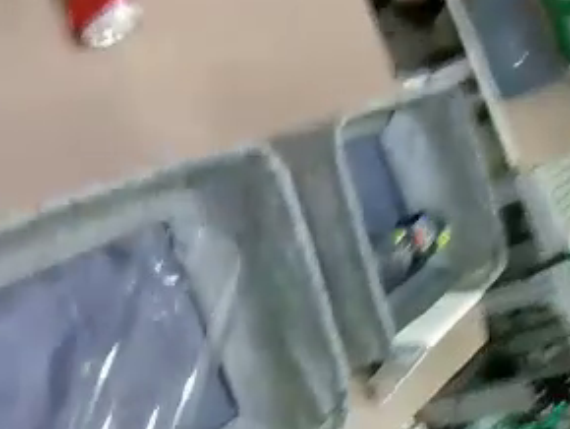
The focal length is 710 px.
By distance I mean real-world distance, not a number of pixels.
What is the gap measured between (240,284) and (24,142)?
195 mm

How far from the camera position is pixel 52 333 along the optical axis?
1.472 feet

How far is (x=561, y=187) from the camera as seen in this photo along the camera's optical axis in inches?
73.14

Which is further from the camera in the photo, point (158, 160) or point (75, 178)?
point (158, 160)

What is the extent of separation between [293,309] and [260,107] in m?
0.239

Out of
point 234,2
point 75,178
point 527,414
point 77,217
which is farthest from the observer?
point 527,414

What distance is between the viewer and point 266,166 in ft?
1.642

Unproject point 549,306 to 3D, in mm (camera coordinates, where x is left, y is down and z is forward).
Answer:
(-716, 239, 1832)

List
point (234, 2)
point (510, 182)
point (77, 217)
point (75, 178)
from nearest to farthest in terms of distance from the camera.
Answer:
point (77, 217) → point (75, 178) → point (234, 2) → point (510, 182)

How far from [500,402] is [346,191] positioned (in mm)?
1561

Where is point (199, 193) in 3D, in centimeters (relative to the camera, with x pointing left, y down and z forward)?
(6.5, -1.6, 53.8)

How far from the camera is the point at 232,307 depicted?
54.7cm

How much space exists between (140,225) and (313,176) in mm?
150

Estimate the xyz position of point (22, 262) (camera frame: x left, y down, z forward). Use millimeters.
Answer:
(166, 26, 430)

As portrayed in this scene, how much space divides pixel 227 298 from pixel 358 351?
0.437 ft

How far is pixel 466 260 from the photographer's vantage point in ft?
2.696

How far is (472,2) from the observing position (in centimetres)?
165.1

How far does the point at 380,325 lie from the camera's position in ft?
1.914

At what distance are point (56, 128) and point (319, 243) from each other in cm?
23.4

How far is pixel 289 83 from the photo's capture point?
2.417 ft

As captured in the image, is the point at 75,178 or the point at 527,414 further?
the point at 527,414

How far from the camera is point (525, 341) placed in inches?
77.63
